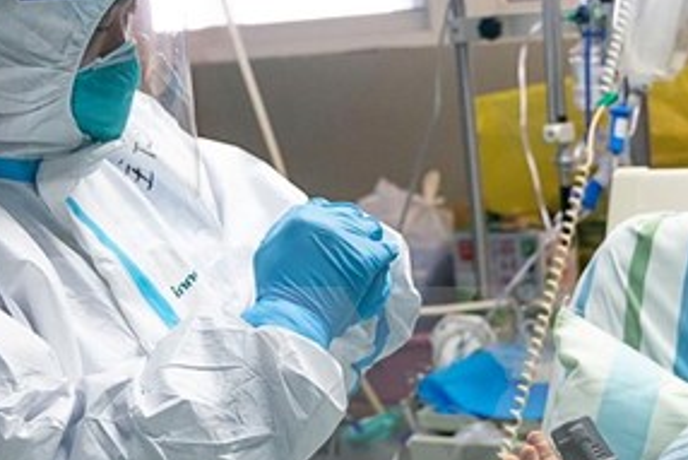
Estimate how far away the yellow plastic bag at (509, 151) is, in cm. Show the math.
Opposite edges: (511, 86), (524, 224)
True size ≈ 24.3 cm
Size in pixels = √((524 - 511)² + (224 - 86)²) = 139 px
Focal length ≈ 1680 px
Depth = focal length · true size / size in pixels = 1680 · 24.3 / 139 = 293.7 cm
